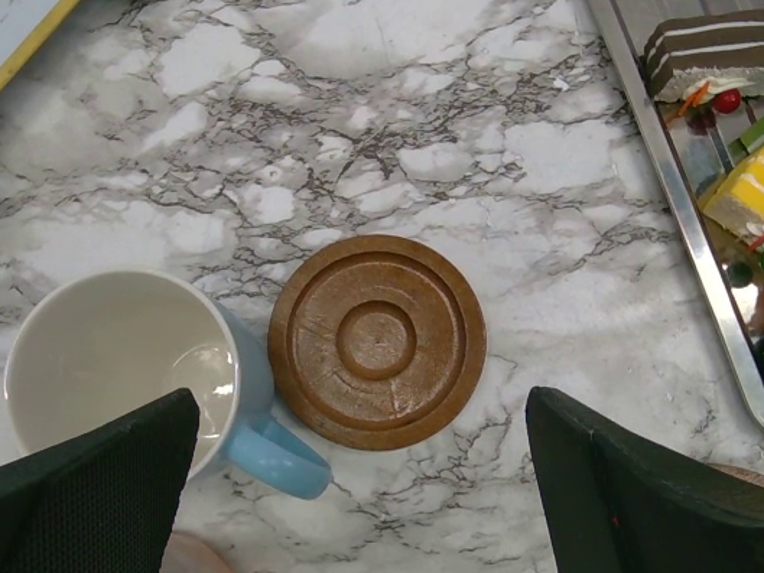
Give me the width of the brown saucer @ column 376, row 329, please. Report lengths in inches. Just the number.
4.2
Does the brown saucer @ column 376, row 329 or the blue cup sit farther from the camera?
brown saucer
